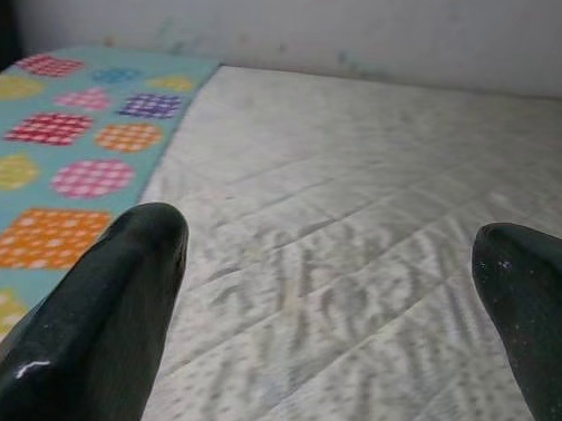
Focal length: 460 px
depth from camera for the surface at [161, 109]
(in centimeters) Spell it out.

one hundred one centimetres

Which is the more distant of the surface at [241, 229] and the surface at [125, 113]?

the surface at [125, 113]

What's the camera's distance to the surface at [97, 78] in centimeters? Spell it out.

one hundred twelve centimetres

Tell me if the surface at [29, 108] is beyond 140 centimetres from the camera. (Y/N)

N

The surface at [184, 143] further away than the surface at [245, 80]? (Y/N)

N

